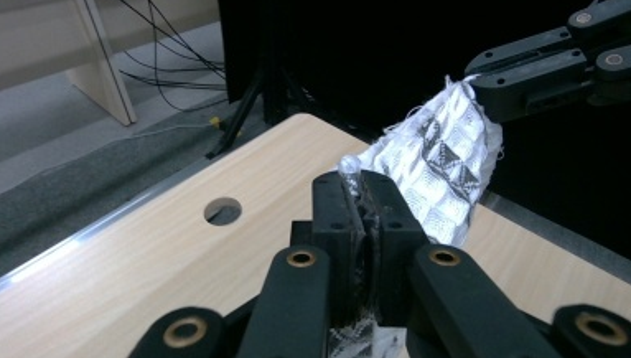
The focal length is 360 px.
In terms of distance to the camera, which is greater: the cloth at (x=432, y=167) or pixel (x=312, y=136)? Answer: pixel (x=312, y=136)
In terms of distance to the camera, which is greater: pixel (x=43, y=221) or pixel (x=290, y=259)? Answer: pixel (x=43, y=221)
In terms of distance to the camera, which is greater: pixel (x=23, y=14) or pixel (x=210, y=80)? Answer: pixel (x=210, y=80)
